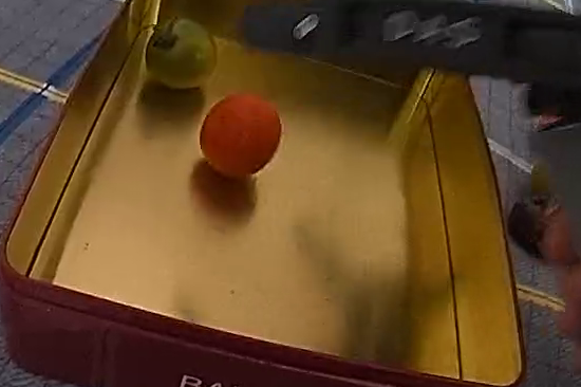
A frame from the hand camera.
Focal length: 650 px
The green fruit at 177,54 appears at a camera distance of 31cm.
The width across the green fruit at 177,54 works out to 4cm.
